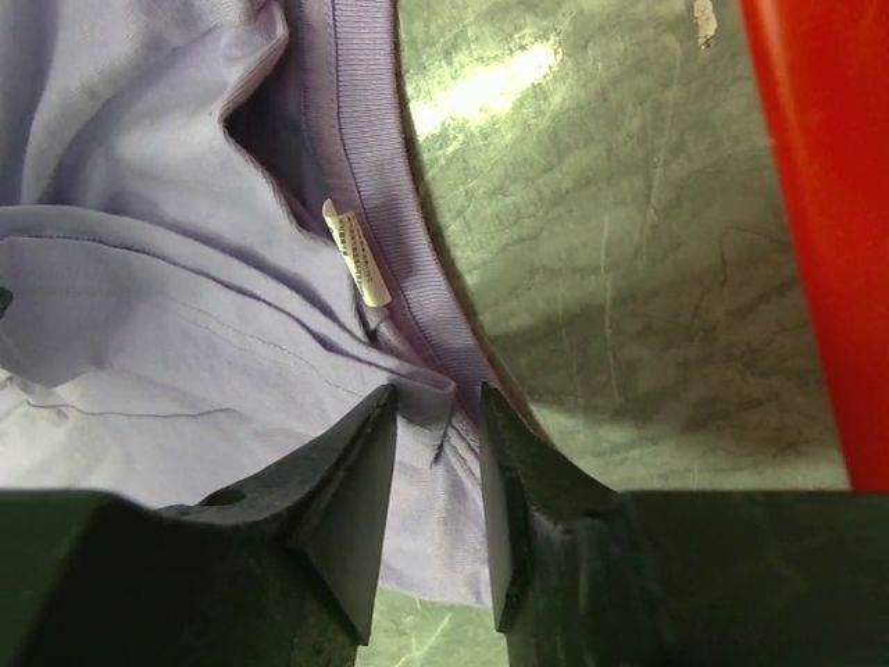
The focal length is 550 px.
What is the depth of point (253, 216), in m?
0.15
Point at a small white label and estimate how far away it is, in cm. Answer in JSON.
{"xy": [343, 225], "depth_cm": 13.2}
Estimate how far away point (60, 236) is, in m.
0.18
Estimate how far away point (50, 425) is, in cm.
27.6
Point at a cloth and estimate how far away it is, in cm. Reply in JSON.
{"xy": [189, 332], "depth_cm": 18.4}
